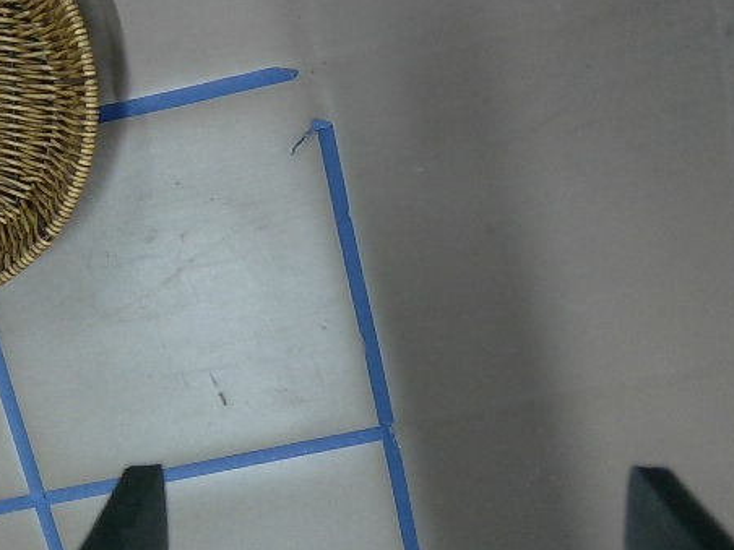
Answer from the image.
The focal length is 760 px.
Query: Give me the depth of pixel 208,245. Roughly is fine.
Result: 18 inches
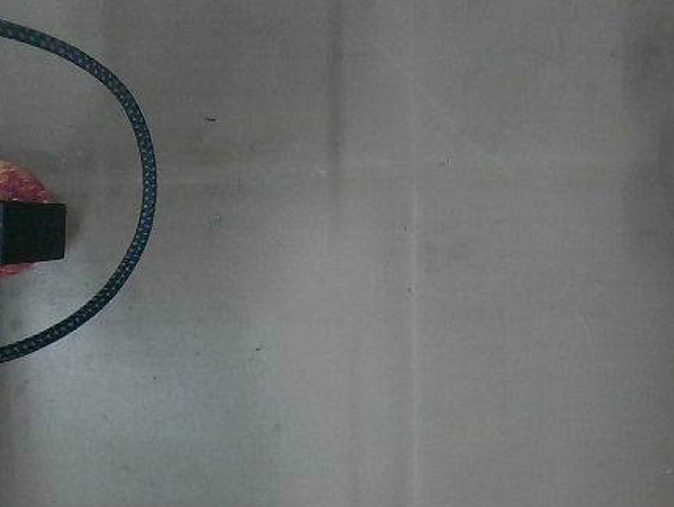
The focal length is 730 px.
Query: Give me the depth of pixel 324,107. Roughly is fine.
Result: 17 inches
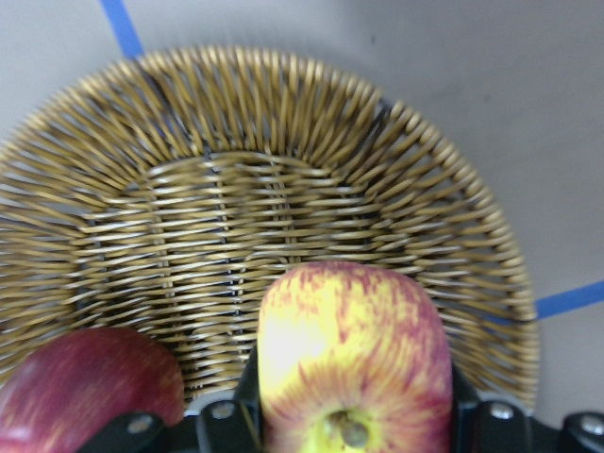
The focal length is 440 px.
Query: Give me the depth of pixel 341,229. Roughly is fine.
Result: 8 inches
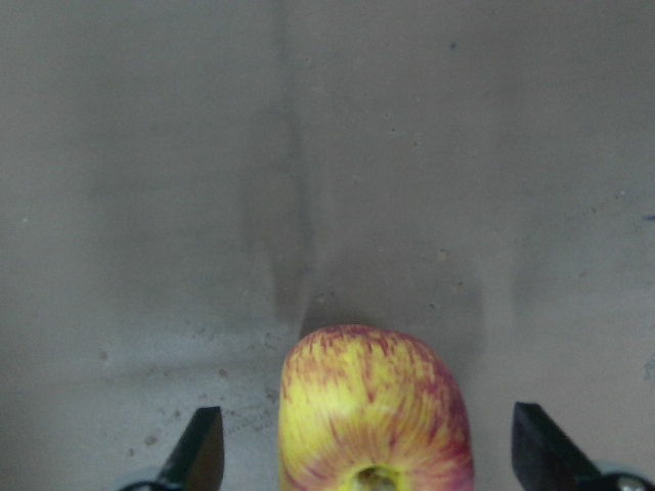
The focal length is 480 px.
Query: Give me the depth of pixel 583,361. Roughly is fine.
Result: 7 inches
